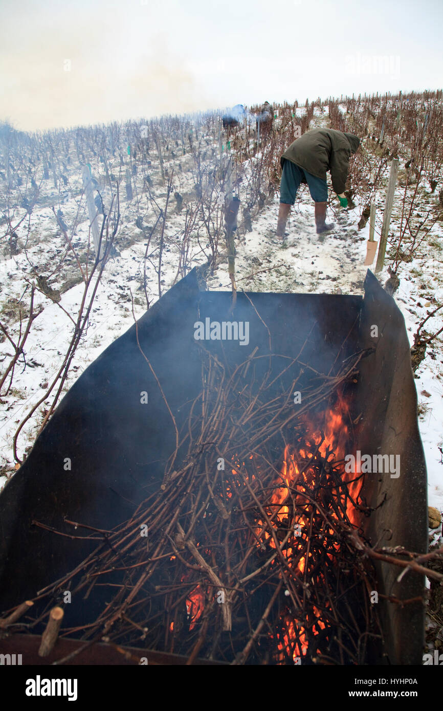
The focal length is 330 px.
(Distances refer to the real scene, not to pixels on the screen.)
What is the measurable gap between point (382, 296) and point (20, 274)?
4960 mm

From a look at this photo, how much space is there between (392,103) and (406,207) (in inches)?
466

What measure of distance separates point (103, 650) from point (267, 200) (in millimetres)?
7970

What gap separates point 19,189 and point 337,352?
913cm

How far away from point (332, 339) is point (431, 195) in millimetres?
6034

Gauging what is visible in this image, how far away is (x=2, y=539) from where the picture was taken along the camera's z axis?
1.15 meters

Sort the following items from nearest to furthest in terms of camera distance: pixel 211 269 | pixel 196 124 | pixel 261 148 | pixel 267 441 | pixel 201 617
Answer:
pixel 201 617 → pixel 267 441 → pixel 211 269 → pixel 261 148 → pixel 196 124

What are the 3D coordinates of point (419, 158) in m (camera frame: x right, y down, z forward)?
(4.30, -4.28, 7.15)

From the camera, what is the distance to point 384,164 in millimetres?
6824

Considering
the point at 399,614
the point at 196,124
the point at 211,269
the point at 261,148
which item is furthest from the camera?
the point at 196,124

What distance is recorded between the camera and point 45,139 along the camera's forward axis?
12961 millimetres

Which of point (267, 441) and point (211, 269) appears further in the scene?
point (211, 269)

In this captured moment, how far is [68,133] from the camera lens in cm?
1445

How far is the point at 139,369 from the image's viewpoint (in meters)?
2.02

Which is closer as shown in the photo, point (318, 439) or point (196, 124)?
point (318, 439)

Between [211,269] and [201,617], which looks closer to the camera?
[201,617]

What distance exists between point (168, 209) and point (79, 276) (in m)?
3.30

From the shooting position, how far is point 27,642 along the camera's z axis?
3.39 ft

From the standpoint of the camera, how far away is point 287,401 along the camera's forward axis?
2258 millimetres

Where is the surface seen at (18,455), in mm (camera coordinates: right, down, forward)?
(-1576, 775, 2553)

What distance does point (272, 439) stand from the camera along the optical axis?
88.0 inches

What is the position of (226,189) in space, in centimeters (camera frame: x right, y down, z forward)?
(8, -263, 522)

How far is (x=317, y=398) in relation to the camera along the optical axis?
2.21m
